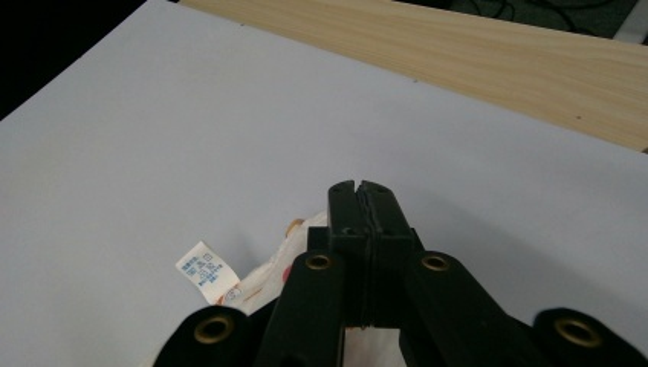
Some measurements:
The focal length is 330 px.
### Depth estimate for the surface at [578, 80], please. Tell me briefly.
About 209 millimeters from the camera.

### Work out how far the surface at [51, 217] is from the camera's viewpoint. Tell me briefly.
The surface at [51, 217] sits about 266 millimeters away.

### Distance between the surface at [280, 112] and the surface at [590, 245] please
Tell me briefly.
My estimate is 195 millimeters.

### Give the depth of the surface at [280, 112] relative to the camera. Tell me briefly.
244 millimeters from the camera.

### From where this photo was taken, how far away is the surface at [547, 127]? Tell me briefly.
About 173 millimeters.

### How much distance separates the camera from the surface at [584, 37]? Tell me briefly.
About 224 millimeters from the camera.

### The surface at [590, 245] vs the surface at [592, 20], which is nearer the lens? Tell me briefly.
The surface at [590, 245], I think.

